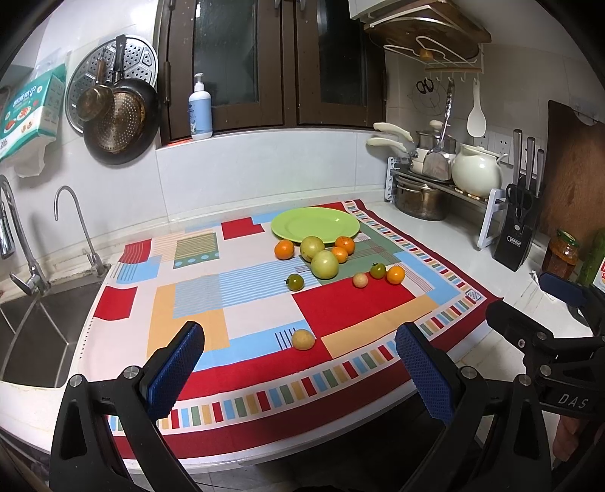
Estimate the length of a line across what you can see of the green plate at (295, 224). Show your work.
True size ~ 22.1 cm
Opposite edges: (271, 223), (359, 226)
Size in pixels = sqrt((359 - 271)**2 + (226 - 223)**2) = 88 px
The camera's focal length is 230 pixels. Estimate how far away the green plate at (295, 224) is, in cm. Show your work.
Depth = focal length * true size / size in pixels = 230 * 22.1 / 88 = 57.8 cm
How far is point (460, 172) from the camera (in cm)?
47.3
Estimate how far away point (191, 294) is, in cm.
37.6
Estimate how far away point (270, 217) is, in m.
0.64
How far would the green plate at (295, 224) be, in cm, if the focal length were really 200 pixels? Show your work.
Depth = focal length * true size / size in pixels = 200 * 22.1 / 88 = 50.2 cm
